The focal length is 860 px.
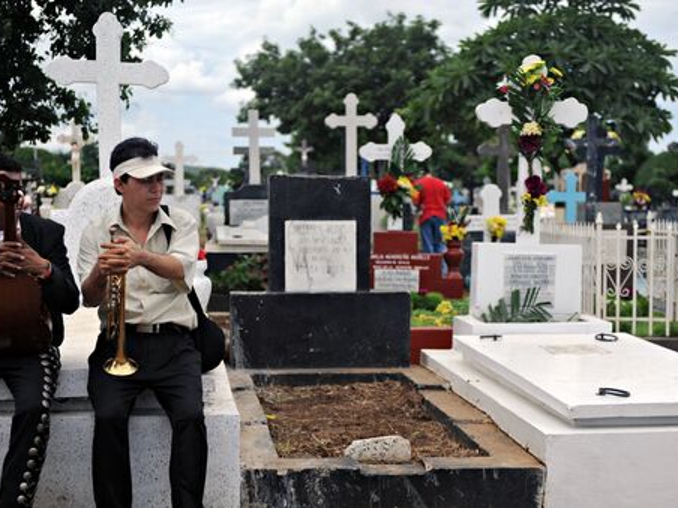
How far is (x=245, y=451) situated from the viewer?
14.1 ft

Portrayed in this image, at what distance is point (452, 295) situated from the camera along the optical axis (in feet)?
33.4

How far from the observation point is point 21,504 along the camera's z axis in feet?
10.7

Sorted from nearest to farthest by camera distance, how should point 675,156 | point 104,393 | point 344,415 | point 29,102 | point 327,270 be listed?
point 104,393, point 344,415, point 327,270, point 29,102, point 675,156

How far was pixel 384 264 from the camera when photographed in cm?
927

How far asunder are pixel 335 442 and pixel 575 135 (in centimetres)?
1413

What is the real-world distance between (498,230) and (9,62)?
18.8ft

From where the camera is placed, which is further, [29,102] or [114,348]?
[29,102]

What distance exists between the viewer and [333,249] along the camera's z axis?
6651mm

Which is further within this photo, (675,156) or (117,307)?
(675,156)

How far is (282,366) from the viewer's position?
6551 mm

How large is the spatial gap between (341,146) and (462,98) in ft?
57.2

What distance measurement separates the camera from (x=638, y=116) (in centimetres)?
1766

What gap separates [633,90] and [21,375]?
54.8 ft

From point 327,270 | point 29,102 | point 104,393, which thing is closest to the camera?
point 104,393

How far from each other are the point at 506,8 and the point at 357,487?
18150 mm

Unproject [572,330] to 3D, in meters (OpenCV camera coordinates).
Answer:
(1.78, 0.59, 6.65)

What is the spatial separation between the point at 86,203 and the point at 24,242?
215 centimetres

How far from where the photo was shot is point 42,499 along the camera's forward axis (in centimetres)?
373

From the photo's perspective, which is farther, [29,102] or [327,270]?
[29,102]

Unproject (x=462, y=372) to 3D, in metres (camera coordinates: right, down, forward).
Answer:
(0.83, 0.80, 5.82)

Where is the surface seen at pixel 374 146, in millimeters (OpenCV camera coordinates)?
(613, -1883, 15031)

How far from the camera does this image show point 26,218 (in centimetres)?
366
